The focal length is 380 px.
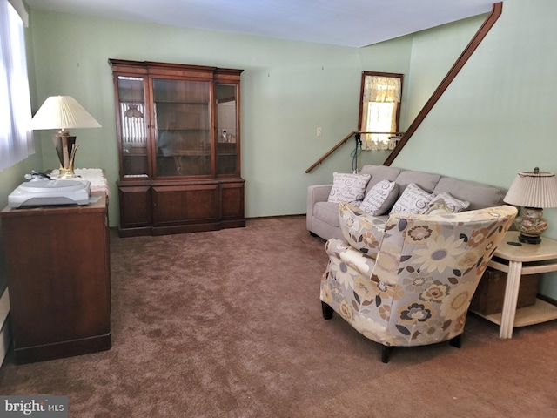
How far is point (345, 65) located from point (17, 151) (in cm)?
434

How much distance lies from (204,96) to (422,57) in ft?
10.7

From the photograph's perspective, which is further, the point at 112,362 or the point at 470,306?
the point at 470,306

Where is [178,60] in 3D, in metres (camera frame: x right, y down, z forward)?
(-1.23, -1.83, 4.73)

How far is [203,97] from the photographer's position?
15.3 feet

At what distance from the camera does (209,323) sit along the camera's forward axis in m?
2.61

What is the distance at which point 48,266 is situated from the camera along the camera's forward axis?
2076mm

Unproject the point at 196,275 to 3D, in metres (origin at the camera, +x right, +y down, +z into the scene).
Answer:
(-0.73, 0.59, 3.42)

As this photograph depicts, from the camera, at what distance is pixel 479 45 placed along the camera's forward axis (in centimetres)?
346

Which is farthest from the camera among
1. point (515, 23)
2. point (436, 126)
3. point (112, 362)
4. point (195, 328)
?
point (436, 126)

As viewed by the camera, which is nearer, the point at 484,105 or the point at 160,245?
the point at 484,105

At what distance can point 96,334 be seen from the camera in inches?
87.9

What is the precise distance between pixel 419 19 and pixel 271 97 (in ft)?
6.67

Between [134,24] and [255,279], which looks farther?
[134,24]

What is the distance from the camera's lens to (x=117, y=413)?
1.76 m

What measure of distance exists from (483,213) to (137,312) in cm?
230

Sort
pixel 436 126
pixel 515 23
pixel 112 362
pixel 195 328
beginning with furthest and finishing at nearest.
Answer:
pixel 436 126, pixel 515 23, pixel 195 328, pixel 112 362

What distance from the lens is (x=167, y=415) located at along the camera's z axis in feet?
5.77

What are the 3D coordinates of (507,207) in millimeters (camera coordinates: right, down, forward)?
(1244, -7, 2086)

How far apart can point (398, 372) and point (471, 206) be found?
1.66 m

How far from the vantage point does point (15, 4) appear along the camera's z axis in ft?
9.86

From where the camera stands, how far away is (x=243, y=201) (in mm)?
4969

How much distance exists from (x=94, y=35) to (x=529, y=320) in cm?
497
